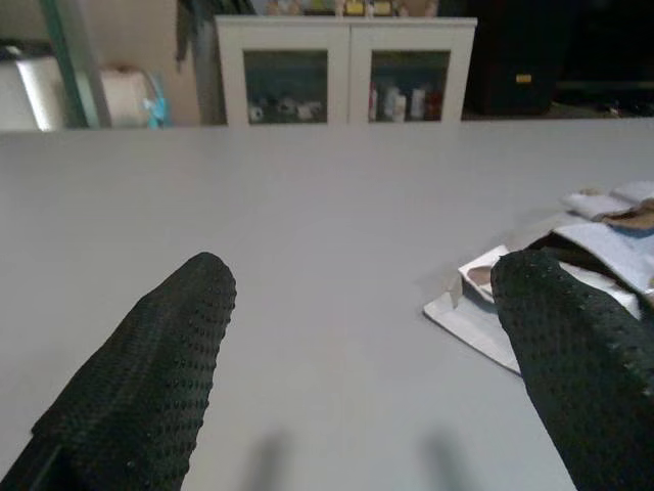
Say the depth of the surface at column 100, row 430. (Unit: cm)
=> about 5.4 centimetres
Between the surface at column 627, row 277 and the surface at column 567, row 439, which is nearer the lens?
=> the surface at column 567, row 439
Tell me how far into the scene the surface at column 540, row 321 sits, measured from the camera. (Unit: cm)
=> about 8.2 centimetres
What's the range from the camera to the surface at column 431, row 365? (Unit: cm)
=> about 24.7 centimetres
